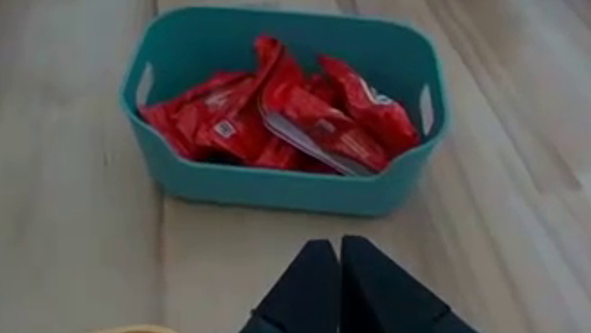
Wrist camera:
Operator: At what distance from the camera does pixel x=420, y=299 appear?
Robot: 3.1 inches
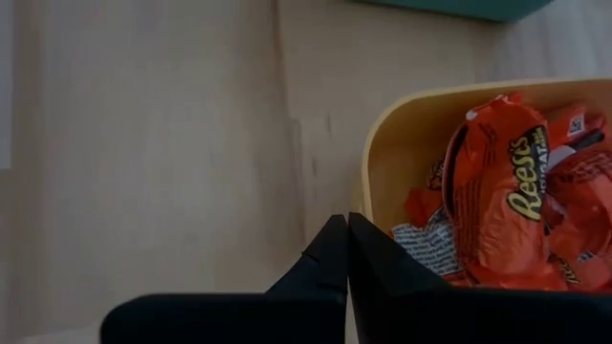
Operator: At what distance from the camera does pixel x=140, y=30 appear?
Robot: 6.6 inches
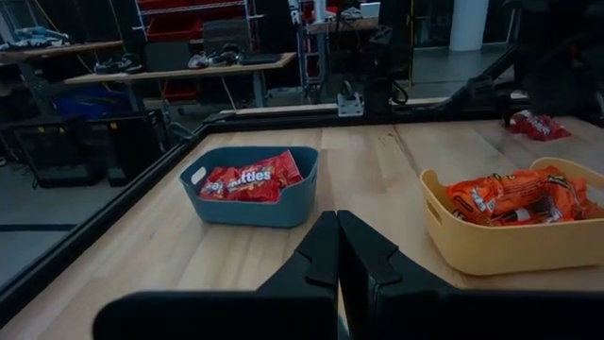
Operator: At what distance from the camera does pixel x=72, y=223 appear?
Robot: 76.5 inches
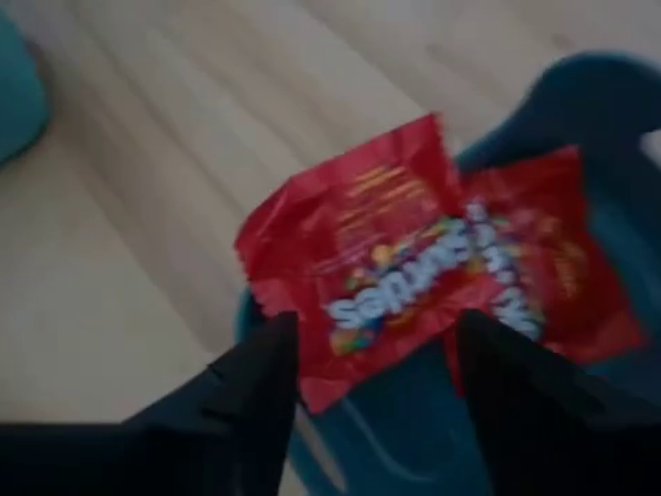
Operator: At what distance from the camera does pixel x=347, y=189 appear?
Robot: 5.6 inches
